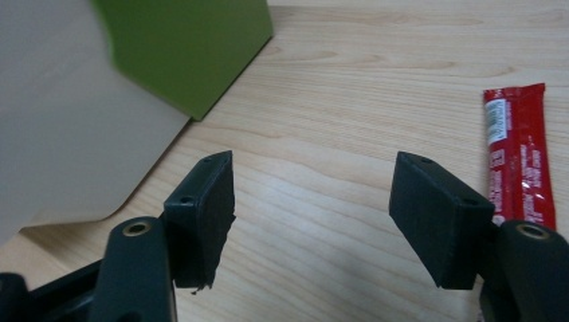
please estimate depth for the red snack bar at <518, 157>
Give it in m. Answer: 0.129 metres
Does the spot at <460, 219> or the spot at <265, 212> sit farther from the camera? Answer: The spot at <265, 212>
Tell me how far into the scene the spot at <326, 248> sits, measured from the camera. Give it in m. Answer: 0.133 metres
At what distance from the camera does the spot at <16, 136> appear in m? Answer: 0.118 metres
